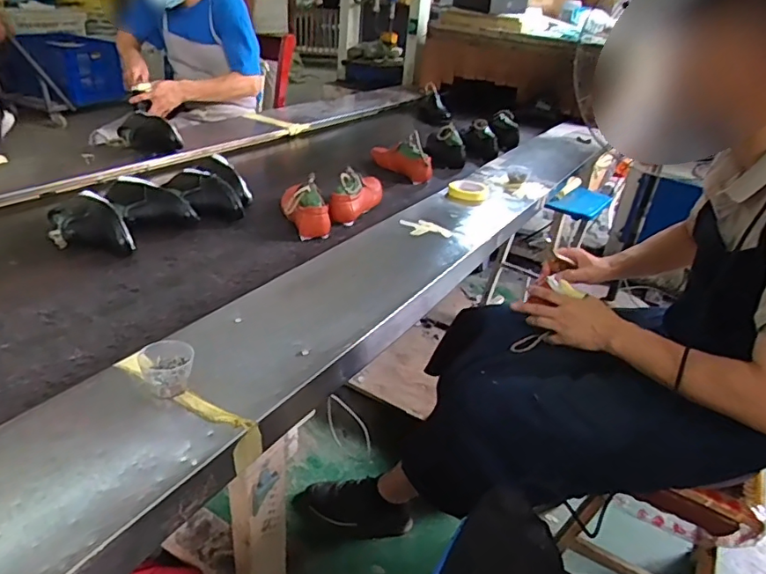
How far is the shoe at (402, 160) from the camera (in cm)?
158.2
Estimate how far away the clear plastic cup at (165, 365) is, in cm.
68.0
